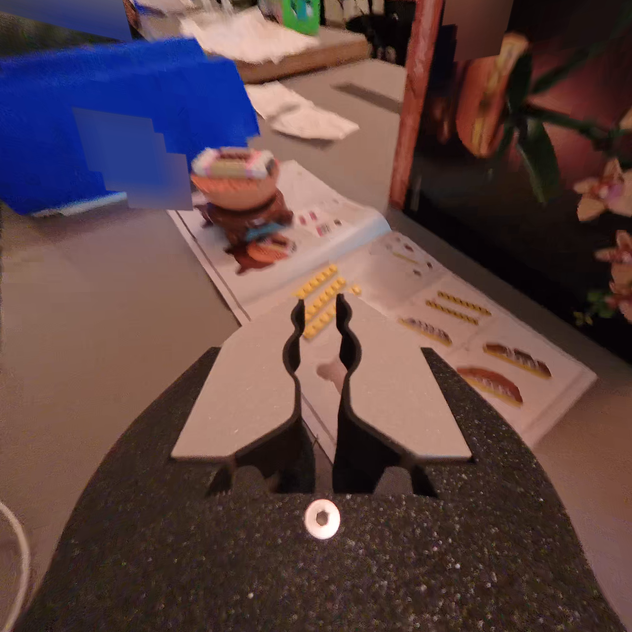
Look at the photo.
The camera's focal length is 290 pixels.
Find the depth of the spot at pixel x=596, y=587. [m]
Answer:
It's 0.043 metres away.
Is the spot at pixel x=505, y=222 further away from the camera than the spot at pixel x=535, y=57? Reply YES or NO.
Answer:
YES
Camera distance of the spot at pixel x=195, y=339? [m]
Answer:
Around 0.223 metres.
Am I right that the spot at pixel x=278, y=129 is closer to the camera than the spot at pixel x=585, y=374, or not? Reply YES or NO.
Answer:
NO
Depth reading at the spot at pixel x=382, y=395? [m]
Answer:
About 0.076 metres from the camera.
